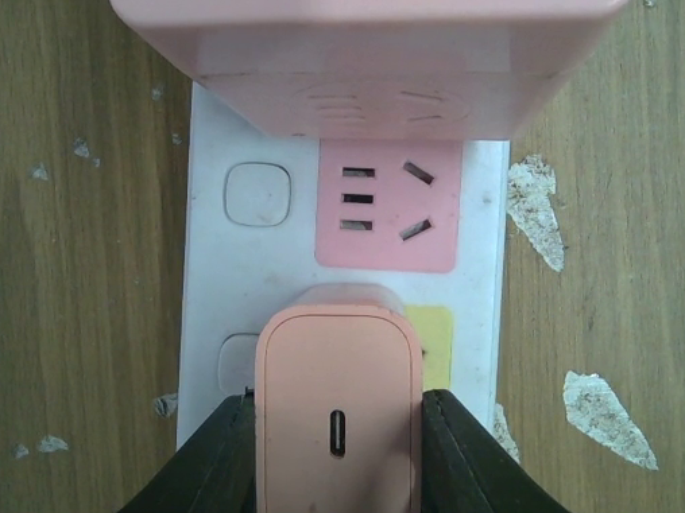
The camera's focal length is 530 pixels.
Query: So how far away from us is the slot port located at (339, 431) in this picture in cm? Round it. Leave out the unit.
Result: 9
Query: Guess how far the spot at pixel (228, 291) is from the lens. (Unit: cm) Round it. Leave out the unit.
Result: 13
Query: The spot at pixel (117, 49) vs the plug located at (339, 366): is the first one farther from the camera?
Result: yes
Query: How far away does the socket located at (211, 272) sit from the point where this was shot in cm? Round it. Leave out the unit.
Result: 13
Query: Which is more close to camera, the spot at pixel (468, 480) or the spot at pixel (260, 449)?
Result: spot at pixel (468, 480)
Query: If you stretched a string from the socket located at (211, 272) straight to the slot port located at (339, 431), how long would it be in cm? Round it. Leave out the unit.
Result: 6
